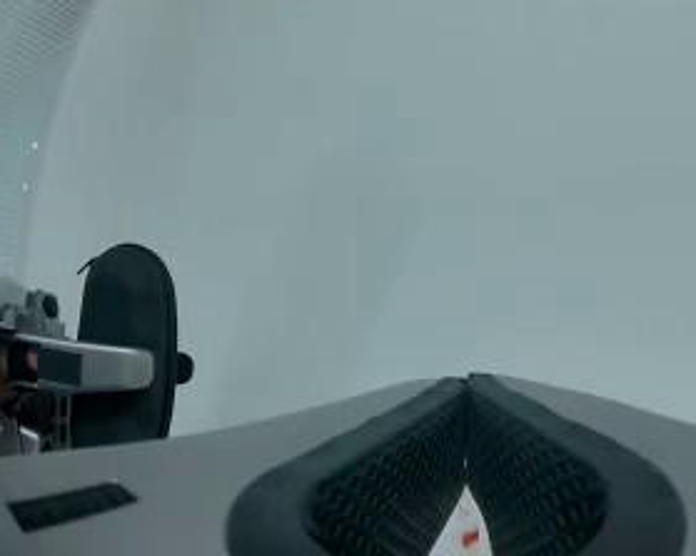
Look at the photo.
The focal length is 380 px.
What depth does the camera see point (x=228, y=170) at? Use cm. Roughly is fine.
92 cm
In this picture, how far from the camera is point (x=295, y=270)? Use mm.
781 mm
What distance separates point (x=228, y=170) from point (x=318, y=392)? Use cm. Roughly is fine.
55 cm
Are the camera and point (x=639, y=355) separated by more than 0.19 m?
Yes
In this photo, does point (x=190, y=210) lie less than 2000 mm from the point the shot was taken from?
Yes
